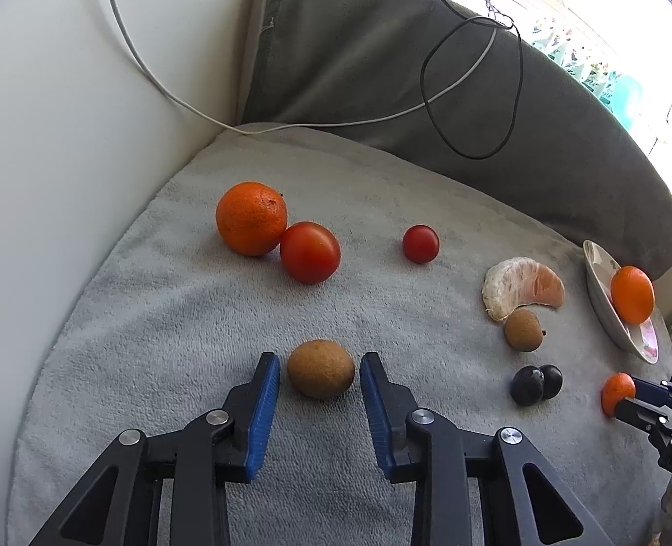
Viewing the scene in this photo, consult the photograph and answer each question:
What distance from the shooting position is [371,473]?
0.100 m

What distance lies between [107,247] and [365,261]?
0.522 ft

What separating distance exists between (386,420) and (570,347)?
0.214 metres

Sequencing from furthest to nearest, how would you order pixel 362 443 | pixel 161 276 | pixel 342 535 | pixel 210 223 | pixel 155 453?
pixel 210 223
pixel 161 276
pixel 362 443
pixel 342 535
pixel 155 453

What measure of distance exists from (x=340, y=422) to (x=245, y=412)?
1.99 inches

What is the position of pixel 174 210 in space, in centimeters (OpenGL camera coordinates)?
(-10.4, 4.2, -17.0)

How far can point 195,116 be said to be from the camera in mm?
199

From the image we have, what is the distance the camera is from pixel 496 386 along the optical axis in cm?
14.7

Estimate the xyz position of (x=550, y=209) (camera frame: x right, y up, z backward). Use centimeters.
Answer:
(29.8, 9.0, -32.9)

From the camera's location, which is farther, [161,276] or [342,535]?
[161,276]

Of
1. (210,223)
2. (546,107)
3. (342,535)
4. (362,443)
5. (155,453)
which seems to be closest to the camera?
(155,453)

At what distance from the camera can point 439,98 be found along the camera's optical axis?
260 mm

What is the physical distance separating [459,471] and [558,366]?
0.182 metres

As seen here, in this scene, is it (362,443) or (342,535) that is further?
(362,443)

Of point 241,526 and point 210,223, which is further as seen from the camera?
point 210,223

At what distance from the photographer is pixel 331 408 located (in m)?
0.116

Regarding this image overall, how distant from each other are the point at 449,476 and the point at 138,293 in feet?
0.489

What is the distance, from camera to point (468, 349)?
16.0 centimetres

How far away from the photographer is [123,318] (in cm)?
11.3

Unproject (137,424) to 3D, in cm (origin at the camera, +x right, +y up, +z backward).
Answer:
(-7.8, -5.9, -8.7)

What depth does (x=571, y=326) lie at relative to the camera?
0.205 metres

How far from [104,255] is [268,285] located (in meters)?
0.103

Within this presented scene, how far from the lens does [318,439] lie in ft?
0.346
